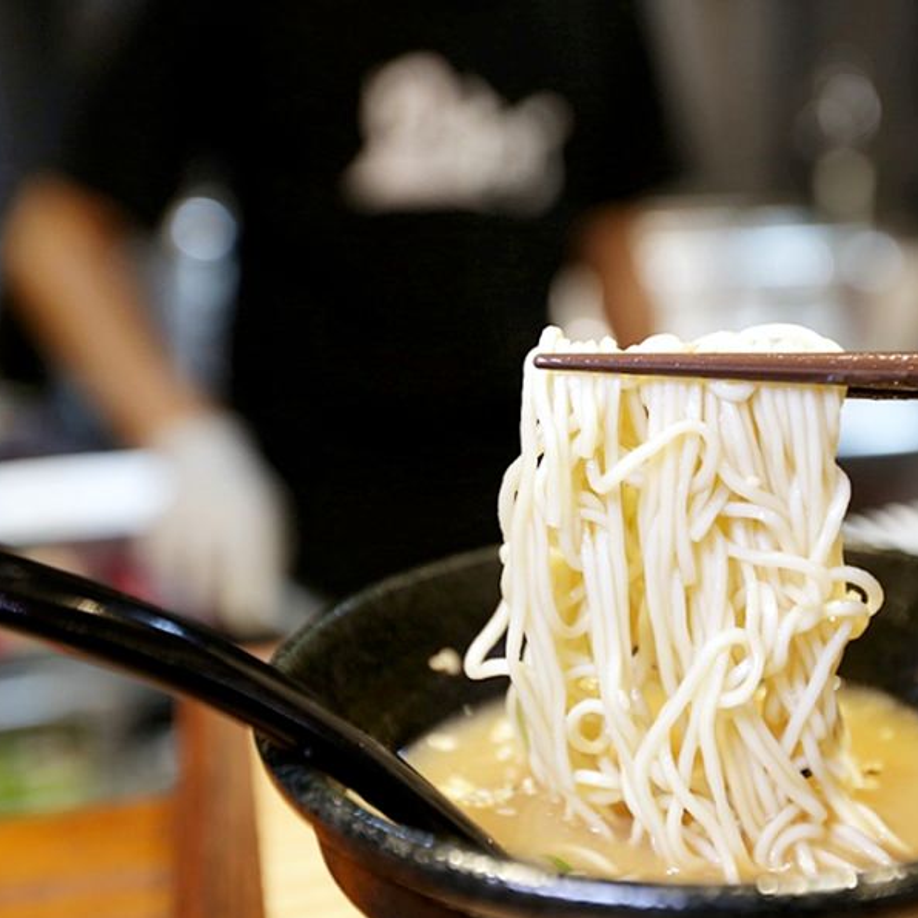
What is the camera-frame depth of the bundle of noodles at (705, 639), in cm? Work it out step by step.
Edges: (681, 377), (681, 873)
Actual size parallel to the image plane ≈ 8.5 cm
Size in the image = 873 - 377 = 496 px
Focal length ≈ 1730 px
Distance from the camera = focal length × actual size / size in the image = 1730 × 8.5 / 496 = 29.6 cm
